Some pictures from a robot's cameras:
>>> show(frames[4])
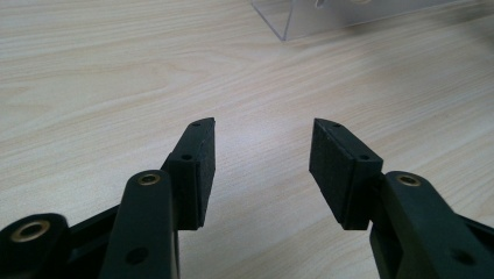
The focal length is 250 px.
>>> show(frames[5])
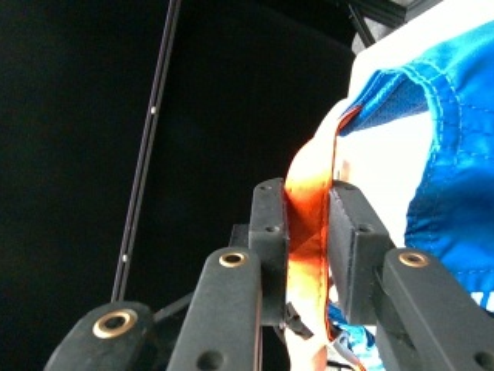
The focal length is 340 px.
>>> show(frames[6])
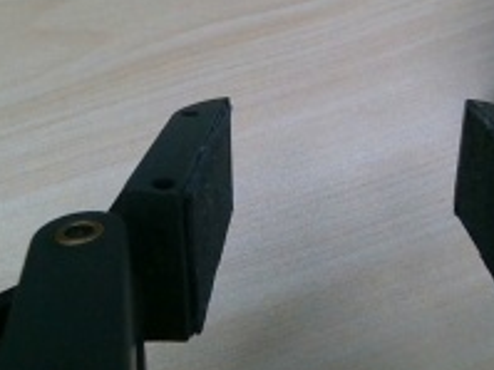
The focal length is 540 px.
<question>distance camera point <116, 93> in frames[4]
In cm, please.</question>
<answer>17.2 cm.</answer>
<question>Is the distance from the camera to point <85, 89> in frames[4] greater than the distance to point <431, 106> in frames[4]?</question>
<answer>No.</answer>
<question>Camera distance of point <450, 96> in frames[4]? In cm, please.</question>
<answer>21.1 cm.</answer>
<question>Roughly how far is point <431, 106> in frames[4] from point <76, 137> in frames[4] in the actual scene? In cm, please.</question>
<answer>25.7 cm.</answer>
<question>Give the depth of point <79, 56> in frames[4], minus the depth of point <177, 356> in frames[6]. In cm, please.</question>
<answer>5.4 cm.</answer>
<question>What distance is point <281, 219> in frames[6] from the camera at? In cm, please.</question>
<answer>14.6 cm.</answer>
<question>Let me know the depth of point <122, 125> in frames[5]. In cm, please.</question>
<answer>122.2 cm.</answer>
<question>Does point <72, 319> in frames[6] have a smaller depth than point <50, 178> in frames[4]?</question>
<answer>Yes.</answer>
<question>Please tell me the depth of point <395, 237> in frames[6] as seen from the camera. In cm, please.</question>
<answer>14.1 cm.</answer>
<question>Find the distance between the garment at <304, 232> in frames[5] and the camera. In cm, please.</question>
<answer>11.5 cm.</answer>
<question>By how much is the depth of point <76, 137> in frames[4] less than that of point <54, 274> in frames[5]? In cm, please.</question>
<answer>102.0 cm.</answer>
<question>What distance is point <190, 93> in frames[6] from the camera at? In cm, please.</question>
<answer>16.8 cm.</answer>
